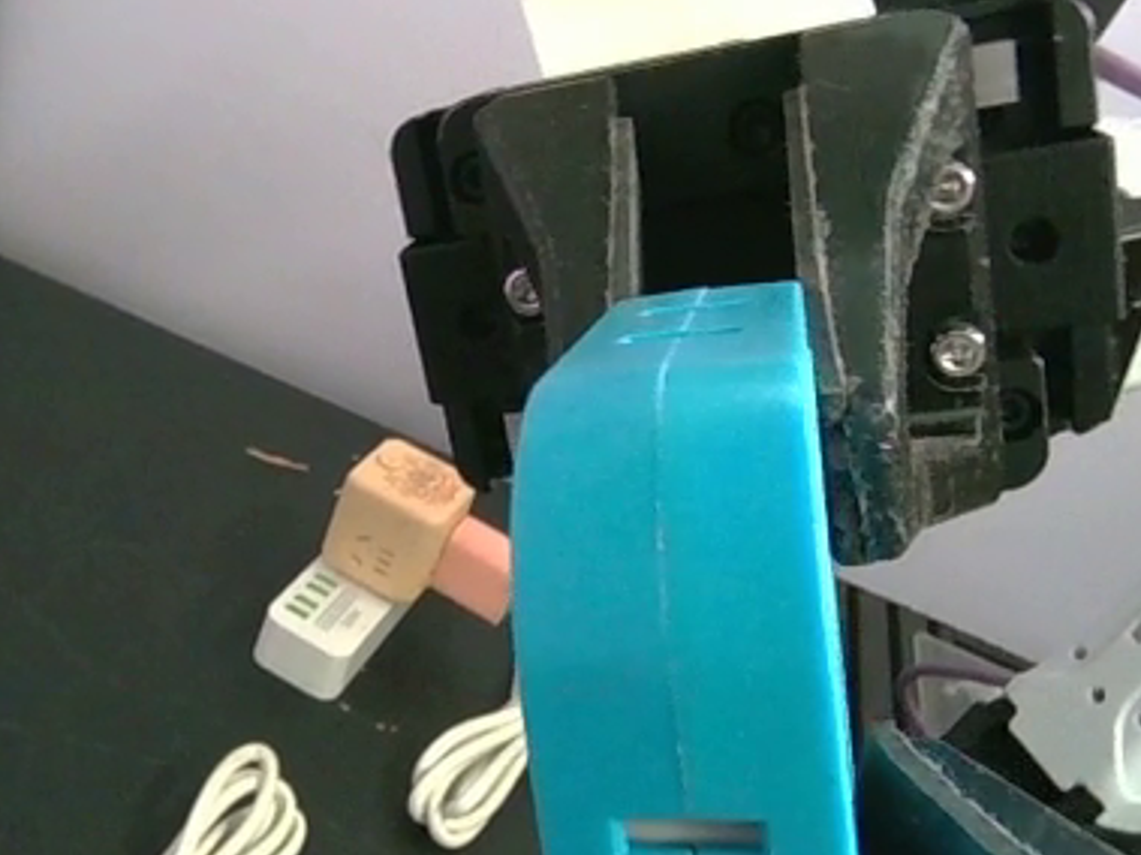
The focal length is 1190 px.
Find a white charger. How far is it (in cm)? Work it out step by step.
Position in the image: (329, 621)
Opposite edges: (293, 682), (354, 582)
Size in the image = √((354 − 293)² + (682 − 582)²) = 117 px
Physical size ≈ 6.0 cm
Distance from the camera = focal length × physical size / size in the image = 1190 × 6.0 / 117 = 61.0 cm
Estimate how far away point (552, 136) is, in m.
0.15
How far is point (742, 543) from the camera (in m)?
0.06
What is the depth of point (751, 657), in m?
0.06
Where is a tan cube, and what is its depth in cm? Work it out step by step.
Position in the image: (401, 507)
Opposite edges: (361, 581), (429, 454)
Size in the image = √((429 − 361)² + (581 − 454)²) = 144 px
Physical size ≈ 7.5 cm
Distance from the camera = focal length × physical size / size in the image = 1190 × 7.5 / 144 = 62.0 cm
